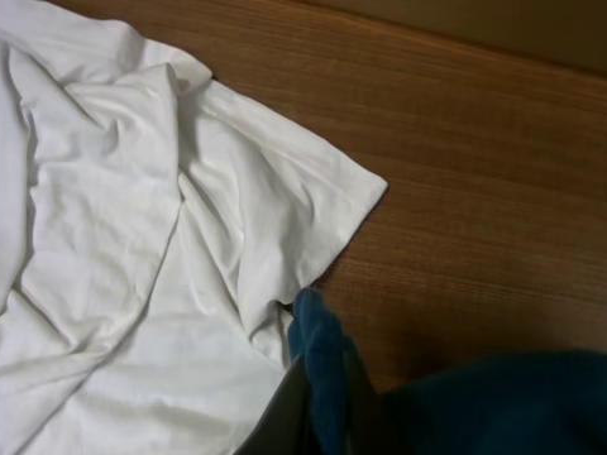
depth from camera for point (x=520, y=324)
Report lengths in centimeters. 25.3 centimetres
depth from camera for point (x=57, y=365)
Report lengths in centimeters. 24.3 centimetres
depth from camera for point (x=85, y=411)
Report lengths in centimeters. 24.6 centimetres
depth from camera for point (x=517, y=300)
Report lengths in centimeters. 25.6 centimetres
